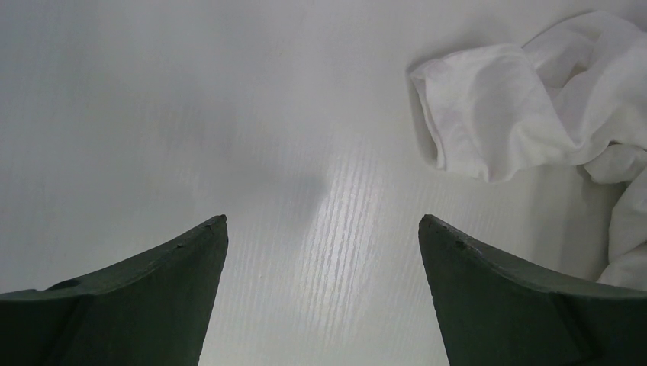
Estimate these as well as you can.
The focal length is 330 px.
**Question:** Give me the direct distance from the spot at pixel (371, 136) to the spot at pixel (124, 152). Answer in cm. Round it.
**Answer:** ~14 cm.

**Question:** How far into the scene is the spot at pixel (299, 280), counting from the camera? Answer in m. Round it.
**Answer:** ~0.20 m.

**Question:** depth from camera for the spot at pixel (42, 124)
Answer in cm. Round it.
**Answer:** ~16 cm.

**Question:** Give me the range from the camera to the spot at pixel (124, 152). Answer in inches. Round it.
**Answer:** ~7 in.

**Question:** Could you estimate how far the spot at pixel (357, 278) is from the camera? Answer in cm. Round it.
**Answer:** ~22 cm.

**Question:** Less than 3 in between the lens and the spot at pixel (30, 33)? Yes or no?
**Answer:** No.

